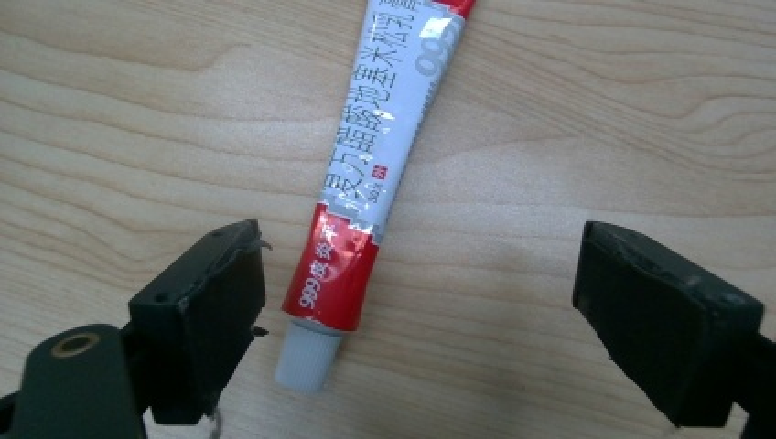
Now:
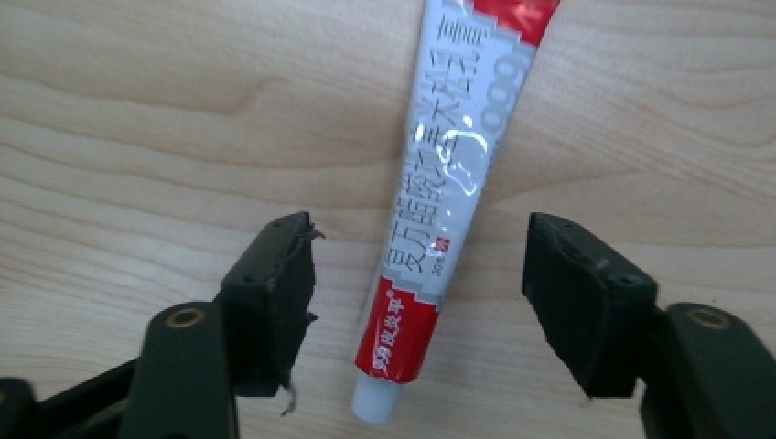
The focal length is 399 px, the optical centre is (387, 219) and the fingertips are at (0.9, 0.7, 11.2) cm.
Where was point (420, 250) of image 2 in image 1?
[357, 175]
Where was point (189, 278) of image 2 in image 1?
[122, 229]
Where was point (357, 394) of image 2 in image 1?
[283, 352]
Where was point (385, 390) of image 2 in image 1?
[315, 341]
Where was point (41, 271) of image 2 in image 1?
out of view
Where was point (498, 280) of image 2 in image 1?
[448, 244]
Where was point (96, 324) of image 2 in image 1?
[5, 280]
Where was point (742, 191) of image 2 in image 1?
[676, 158]
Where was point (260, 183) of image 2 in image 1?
[213, 134]
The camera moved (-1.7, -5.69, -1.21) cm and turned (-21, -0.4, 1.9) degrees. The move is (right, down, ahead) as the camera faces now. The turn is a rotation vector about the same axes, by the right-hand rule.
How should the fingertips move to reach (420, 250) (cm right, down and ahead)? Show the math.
Same point in image 1: (357, 175)
Lens distortion: small
With the camera's turn undone = (357, 175) rotated by (21, 0.4, -1.9) degrees = (352, 14)
Shift in y = 14 - 250 = -236 px
Pixels from centre = 14 - 219 = -205 px
Depth = (focal length * move down - pixels from centre * move ahead) / shift = (399 * (-5.69) - (-205) * (-1.21)) / (-236) = (-2270.31 - 248.05) / (-236) = -2518.36 / (-236) = 10.7 cm
Right of the camera = (x - centre x) * depth / focal length = (420 - 387) * 10.7 / 399 = 0.9 cm
Down from the camera = (y - centre y) * depth / focal length = (250 - 219) * 10.7 / 399 = 0.8 cm
Offset = (right, down, depth) - fingertips = (0.9, 0.8, 10.7) - (0.9, 0.7, 11.2) = (0.0, 0.1, -0.5) cm
Is that point where the fingertips would close? yes
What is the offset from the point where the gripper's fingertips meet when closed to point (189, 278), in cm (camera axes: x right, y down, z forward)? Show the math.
Same point in image 1: (122, 229)
Lens distortion: small
With the camera's turn undone = (122, 229) rotated by (21, 0.4, -1.9) degrees = (109, 87)
Shift in y = 87 - 278 = -191 px
Pixels from centre = 87 - 219 = -132 px
Depth = (focal length * move down - pixels from centre * move ahead) / shift = (399 * (-5.69) - (-132) * (-1.21)) / (-191) = (-2270.31 - 159.72) / (-191) = -2430.03 / (-191) = 12.7 cm
Right of the camera = (x - centre x) * depth / focal length = (189 - 387) * 12.7 / 399 = -6.3 cm
Down from the camera = (y - centre y) * depth / focal length = (278 - 219) * 12.7 / 399 = 1.9 cm
Offset = (right, down, depth) - fingertips = (-6.3, 1.9, 12.7) - (0.9, 0.7, 11.2) = (-7.2, 1.2, 1.5) cm
Is that point where the fingertips would close? no
